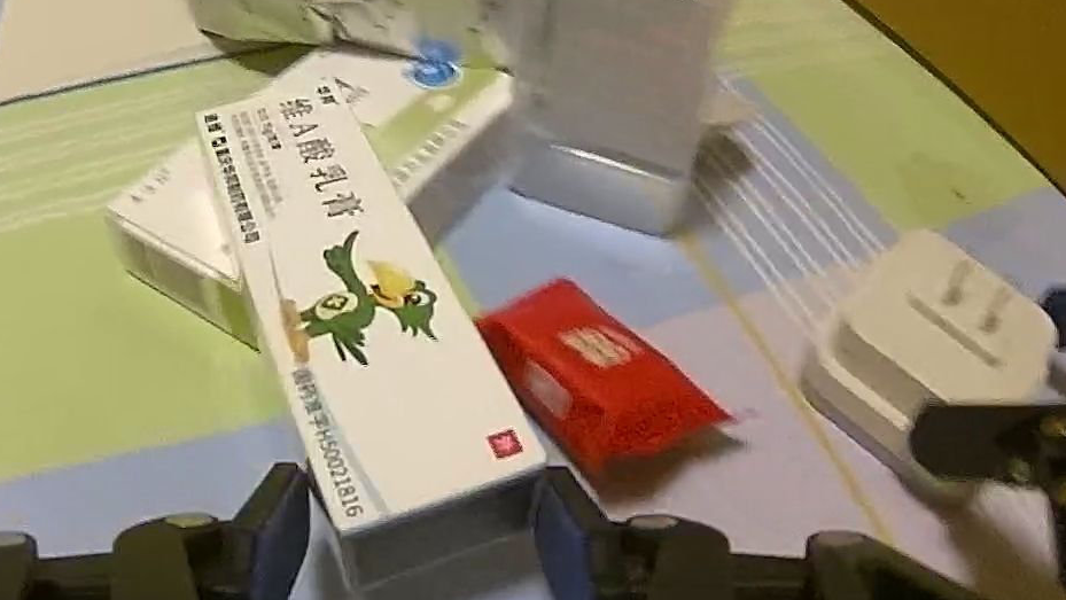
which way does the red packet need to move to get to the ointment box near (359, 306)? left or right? left
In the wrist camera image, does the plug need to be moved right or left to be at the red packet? left
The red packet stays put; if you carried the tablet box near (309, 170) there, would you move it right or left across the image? right
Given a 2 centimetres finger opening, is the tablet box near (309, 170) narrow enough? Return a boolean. False
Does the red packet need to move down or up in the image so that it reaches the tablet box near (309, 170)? up
